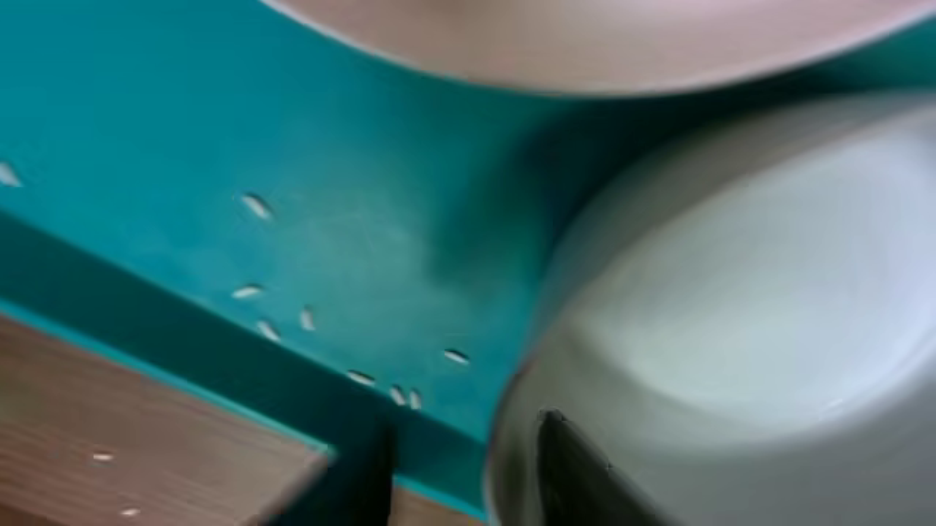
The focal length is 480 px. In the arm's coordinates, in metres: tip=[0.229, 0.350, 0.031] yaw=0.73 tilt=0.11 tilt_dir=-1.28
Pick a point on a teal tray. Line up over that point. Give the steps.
Teal tray: at (183, 104)
Spot straight below the gripper: (470, 327)
Gap right in the picture ≈ -0.061 m
Gap up in the picture ≈ 0.056 m
Picture right, in the arm's axes = (cos(yaw), sin(yaw)) = (cos(0.73), sin(0.73)) = (0.745, 0.667)
Picture up, in the arm's axes = (-sin(yaw), cos(yaw)) = (-0.667, 0.745)
Move = gap right · picture right + gap up · picture up = -0.061 · (0.745, 0.667) + 0.056 · (-0.667, 0.745) = (-0.083, 0.001) m
Target = tip + move = (0.229, 0.350) + (-0.083, 0.001) = (0.146, 0.351) m
Distance to move = √((-0.083)² + 0.001²) = 0.083 m
Lined up before moving (within 0.02 m)? 0.083 ≥ 0.02, so no
